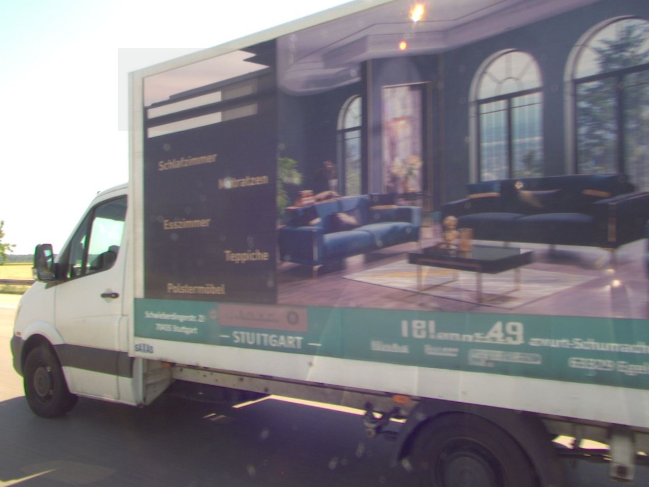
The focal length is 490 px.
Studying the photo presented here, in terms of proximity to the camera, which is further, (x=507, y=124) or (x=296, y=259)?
(x=296, y=259)

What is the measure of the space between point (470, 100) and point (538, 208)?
2.09 feet

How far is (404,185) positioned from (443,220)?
292mm

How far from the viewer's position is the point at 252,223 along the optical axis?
10.8 ft

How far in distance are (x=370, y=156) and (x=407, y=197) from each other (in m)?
0.33

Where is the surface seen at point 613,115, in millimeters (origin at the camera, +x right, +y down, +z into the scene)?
(1309, -558, 2194)

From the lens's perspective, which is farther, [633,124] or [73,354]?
[73,354]

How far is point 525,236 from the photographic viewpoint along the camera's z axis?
7.70 feet

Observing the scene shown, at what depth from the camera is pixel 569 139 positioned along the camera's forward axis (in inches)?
89.1

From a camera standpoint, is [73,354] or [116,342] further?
[73,354]

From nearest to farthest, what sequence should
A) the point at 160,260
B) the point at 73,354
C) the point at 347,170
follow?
the point at 347,170, the point at 160,260, the point at 73,354

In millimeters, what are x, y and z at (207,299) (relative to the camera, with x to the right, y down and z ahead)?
(-879, 408, 3684)

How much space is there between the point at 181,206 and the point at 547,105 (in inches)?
120

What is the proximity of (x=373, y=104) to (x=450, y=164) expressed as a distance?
605 millimetres

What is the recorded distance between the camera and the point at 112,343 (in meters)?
4.25

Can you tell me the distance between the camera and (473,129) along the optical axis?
252cm

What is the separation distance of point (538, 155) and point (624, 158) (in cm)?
36

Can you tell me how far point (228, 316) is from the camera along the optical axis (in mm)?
3362

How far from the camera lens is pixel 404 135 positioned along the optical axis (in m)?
2.70

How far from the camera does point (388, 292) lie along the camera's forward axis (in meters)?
2.73

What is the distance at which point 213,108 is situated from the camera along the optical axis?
346 cm

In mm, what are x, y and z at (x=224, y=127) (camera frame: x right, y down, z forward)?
(-694, -770, 3433)

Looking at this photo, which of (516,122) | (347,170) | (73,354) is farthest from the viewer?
(73,354)
